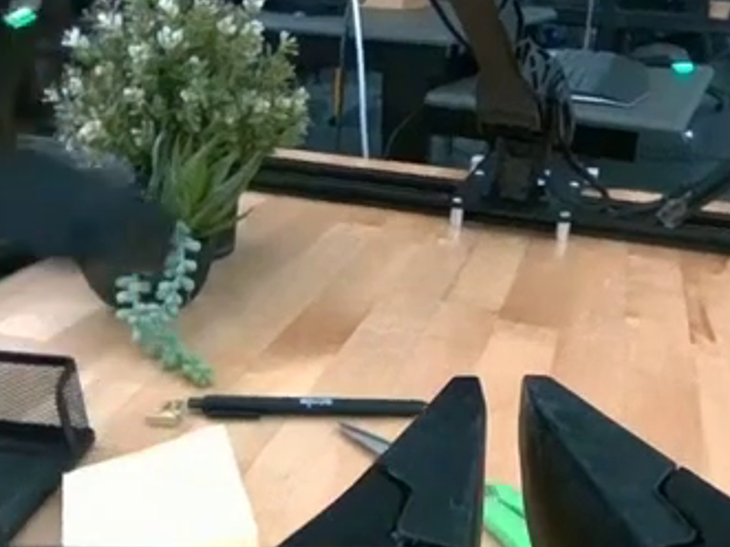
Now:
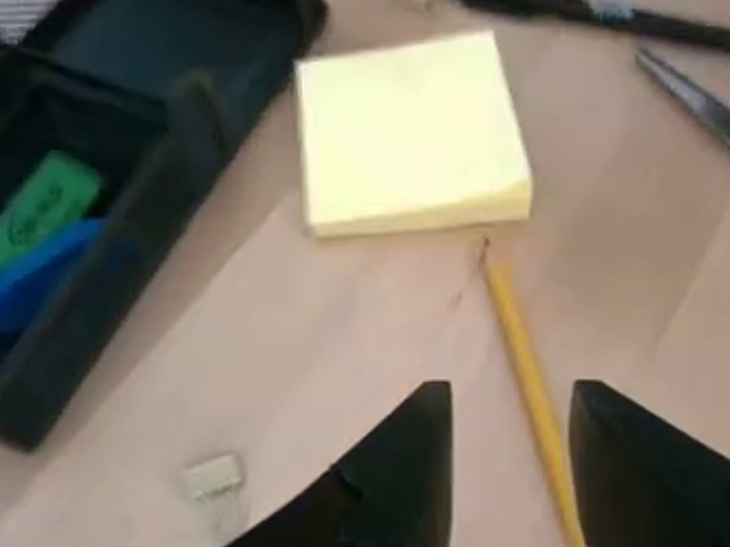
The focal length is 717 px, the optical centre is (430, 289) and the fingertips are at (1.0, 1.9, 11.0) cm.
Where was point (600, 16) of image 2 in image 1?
[309, 406]
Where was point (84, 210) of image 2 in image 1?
out of view
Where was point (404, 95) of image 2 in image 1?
[153, 478]
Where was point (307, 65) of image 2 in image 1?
[73, 473]
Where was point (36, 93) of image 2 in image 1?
out of view
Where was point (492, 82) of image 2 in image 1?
[227, 463]
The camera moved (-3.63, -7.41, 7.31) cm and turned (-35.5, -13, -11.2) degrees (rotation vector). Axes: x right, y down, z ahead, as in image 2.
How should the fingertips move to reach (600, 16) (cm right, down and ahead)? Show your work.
Same point in image 1: (309, 406)
Lens distortion: small
With the camera's turn undone = (309, 406) rotated by (35.5, 13, 11.2) degrees = (499, -74)
Parallax in x = 499 - 600 = -101 px
Pixels from centre = 499 - 430 = 69 px
Depth = (focal length × move right - pixels from centre × move ahead) / parallax = (717 × (-3.63) - 69 × 7.31) / (-101) = (-2602.71 - 504.39) / (-101) = -3107.1 / (-101) = 30.8 cm
Right of the camera ≈ 7.4 cm
Down from the camera ≈ -11.8 cm
From the fingertips = (right, down, depth) - fingertips = (7.4, -11.8, 30.8) - (1.0, 1.9, 11.0) = (6.4, -13.7, 19.8) cm
Would the fingertips close on that exact spot? no
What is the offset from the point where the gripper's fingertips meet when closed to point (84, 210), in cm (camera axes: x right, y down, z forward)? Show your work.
Same point in image 1: out of view, so can't triangulate
Estimated depth ≈ 24.0 cm
Right of the camera = (x - centre x) × depth / focal length = (84 - 430) × 24.0 / 717 = -11.6 cm
Down from the camera = (y - centre y) × depth / focal length = (210 - 289) × 24.0 / 717 = -2.6 cm
From the fingertips = (right, down, depth) - fingertips = (-11.6, -2.6, 24.0) - (1.0, 1.9, 11.0) = (-12.6, -4.5, 13.0) cm
Would the fingertips close on that exact spot? no
